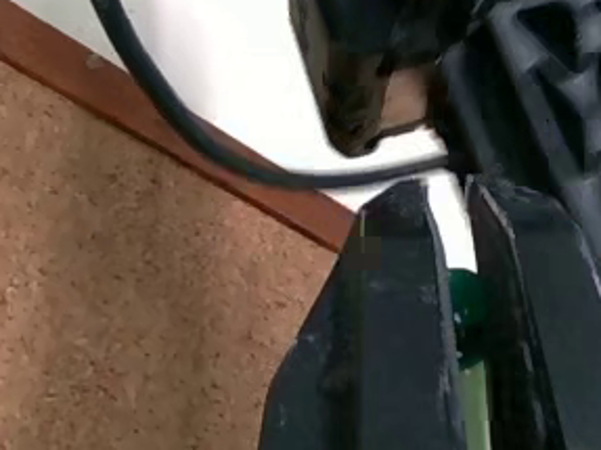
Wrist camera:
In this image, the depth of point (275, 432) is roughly 6.8 cm.
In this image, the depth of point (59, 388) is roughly 18.8 cm.
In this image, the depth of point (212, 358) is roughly 21.7 cm.
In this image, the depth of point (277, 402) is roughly 7.0 cm.
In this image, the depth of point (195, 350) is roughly 21.5 cm.
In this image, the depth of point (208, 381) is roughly 21.4 cm.
